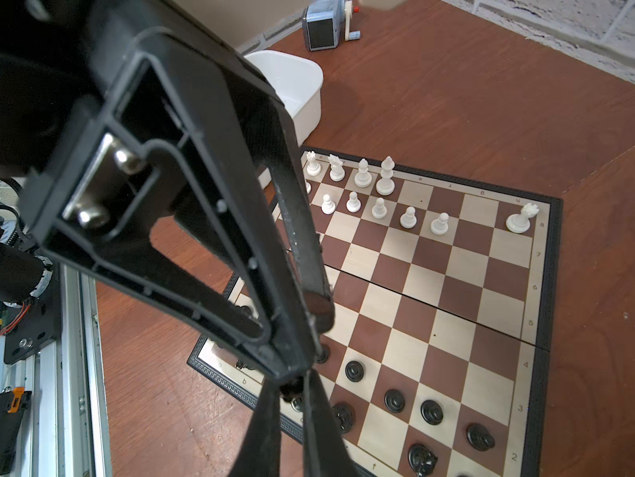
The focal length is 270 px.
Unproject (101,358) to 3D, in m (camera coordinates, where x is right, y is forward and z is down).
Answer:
(-0.258, 0.297, 0.134)

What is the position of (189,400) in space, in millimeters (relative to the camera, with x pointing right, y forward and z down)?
(-132, 266, 156)

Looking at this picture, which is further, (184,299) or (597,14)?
(597,14)

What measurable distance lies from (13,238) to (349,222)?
0.50 meters

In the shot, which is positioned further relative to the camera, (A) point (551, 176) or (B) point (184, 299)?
(A) point (551, 176)

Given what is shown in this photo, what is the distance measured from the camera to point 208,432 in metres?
0.25

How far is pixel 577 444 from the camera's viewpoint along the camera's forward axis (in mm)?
224

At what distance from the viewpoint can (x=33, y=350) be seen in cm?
30.4

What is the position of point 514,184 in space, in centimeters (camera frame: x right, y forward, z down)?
(21.9, 32.4, -5.8)

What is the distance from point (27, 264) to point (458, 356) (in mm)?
514

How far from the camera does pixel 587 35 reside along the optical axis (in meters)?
0.38

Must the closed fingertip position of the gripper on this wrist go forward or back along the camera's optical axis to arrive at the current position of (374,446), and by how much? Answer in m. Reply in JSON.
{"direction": "forward", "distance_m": 0.127}

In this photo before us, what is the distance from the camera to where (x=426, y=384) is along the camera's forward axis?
0.24 metres

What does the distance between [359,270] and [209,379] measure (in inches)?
7.25

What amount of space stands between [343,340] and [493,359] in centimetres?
12.2

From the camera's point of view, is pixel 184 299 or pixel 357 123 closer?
pixel 184 299

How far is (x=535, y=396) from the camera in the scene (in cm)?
22.5

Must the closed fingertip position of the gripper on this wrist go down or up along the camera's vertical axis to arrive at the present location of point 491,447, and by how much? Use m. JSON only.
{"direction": "down", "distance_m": 0.093}

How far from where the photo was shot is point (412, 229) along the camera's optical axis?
29.7 centimetres

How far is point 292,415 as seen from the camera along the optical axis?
0.779 ft

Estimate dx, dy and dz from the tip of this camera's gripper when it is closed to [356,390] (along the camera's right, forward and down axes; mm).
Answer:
(43, 145, 75)

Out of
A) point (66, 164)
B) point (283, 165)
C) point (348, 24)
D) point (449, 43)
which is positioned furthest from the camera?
point (348, 24)

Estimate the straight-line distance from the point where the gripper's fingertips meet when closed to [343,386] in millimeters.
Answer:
167

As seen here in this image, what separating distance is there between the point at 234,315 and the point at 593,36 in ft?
1.78

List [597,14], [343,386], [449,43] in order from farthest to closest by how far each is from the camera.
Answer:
[449,43]
[597,14]
[343,386]

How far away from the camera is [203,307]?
0.07 meters
